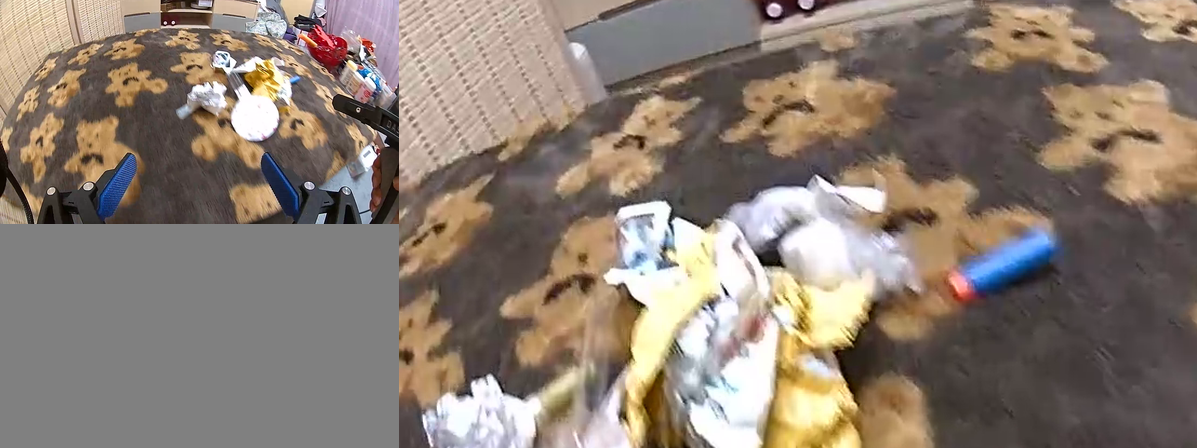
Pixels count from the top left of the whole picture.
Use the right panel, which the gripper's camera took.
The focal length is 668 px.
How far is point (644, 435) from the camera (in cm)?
21.1
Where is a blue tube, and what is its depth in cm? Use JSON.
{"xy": [1005, 262], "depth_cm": 25.6}
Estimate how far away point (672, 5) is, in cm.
141.1
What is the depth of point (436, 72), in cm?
79.7
